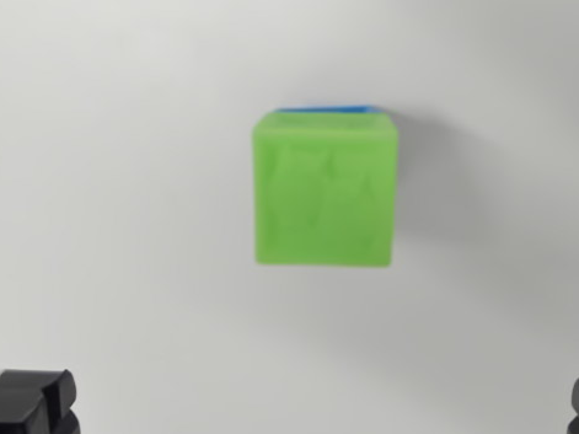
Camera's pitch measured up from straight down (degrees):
15°
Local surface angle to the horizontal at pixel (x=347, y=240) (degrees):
2°
